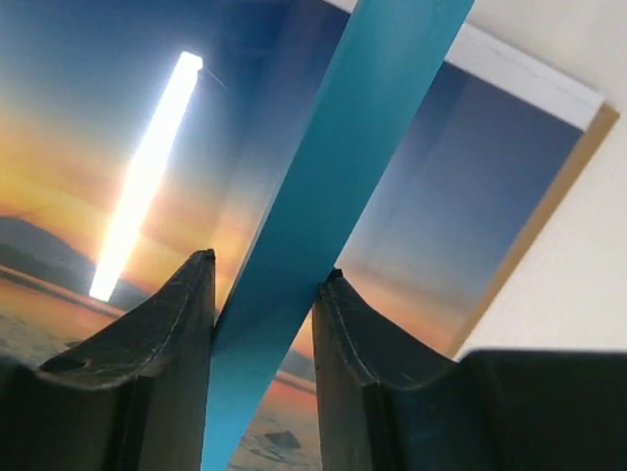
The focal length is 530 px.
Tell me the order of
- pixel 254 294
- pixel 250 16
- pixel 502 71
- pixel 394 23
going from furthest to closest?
1. pixel 502 71
2. pixel 250 16
3. pixel 254 294
4. pixel 394 23

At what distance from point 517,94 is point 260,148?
4.54 inches

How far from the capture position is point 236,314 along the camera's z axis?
0.421ft

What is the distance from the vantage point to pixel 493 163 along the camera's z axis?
24.4 centimetres

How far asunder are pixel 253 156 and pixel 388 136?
0.12m

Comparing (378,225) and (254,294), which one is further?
(378,225)

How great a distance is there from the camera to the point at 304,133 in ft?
0.37

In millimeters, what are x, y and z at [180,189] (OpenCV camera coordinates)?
(-59, -21, 231)

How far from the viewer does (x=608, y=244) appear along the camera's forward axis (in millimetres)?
268

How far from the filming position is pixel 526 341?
285 millimetres

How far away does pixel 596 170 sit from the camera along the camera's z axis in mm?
253

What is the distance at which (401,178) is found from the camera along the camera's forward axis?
241 mm

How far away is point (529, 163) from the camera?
24.7 centimetres

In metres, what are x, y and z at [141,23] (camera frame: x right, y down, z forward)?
(-0.069, -0.086, 0.203)

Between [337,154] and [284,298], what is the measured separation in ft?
0.12

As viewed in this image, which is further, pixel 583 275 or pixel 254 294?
pixel 583 275

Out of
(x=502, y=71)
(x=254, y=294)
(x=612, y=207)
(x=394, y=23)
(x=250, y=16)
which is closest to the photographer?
(x=394, y=23)

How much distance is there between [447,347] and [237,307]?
18.1 centimetres

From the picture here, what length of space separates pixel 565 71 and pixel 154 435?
0.772 ft

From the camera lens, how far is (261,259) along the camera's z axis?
12.3 centimetres

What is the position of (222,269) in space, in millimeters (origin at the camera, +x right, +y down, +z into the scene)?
(-43, 16, 248)

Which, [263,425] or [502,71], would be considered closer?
[502,71]

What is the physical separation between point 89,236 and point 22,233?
0.03 m
